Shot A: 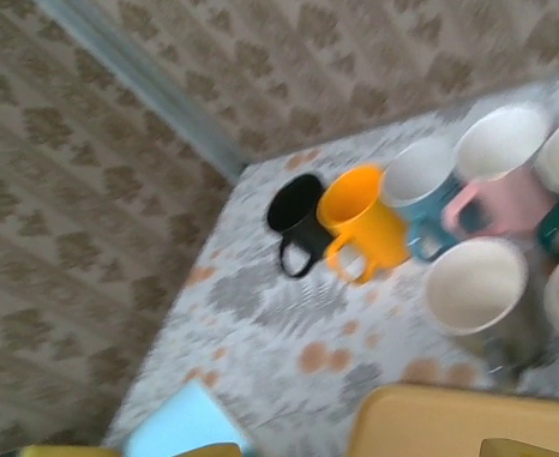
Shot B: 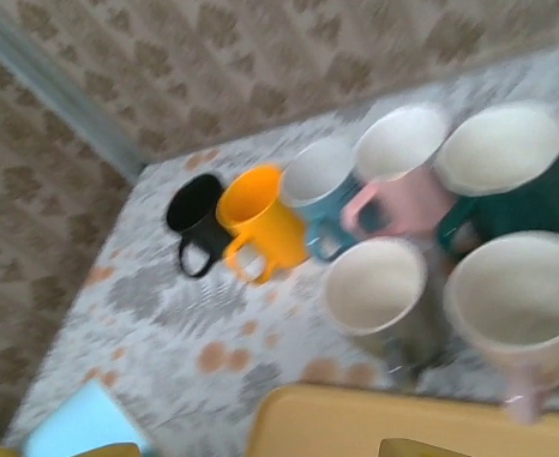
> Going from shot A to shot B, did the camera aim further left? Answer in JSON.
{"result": "no"}
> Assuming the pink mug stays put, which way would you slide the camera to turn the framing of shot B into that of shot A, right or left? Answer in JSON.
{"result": "left"}
